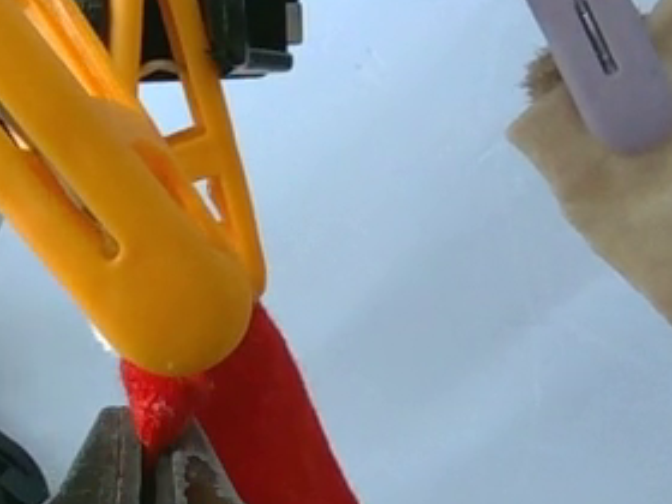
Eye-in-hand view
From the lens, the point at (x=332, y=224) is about 0.72 meters away.
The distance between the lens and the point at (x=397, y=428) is 0.75 meters.
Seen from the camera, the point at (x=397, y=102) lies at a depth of 0.68 meters.
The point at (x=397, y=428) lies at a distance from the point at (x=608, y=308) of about 0.17 meters.
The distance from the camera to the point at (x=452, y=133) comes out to 0.68 meters.
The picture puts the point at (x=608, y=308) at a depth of 0.70 meters.
